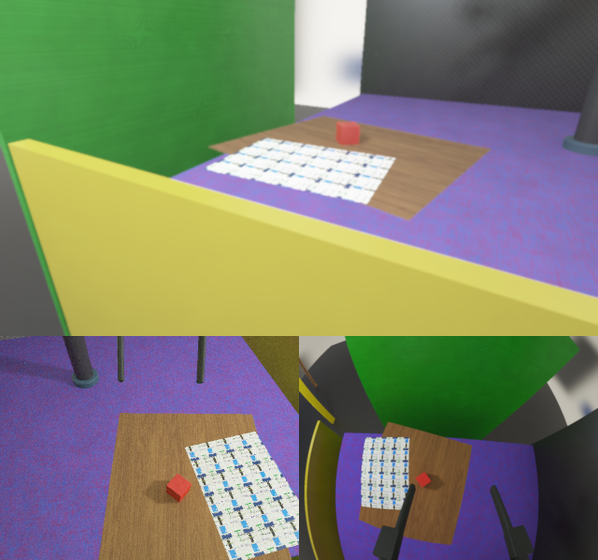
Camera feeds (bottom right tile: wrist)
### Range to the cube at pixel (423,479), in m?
0.416 meters

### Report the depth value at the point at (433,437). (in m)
0.516 meters

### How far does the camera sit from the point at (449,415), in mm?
934 millimeters

